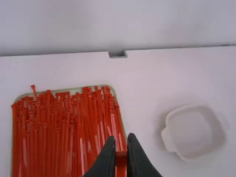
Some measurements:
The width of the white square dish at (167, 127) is 14.6 cm.
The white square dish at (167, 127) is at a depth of 38.7 cm.
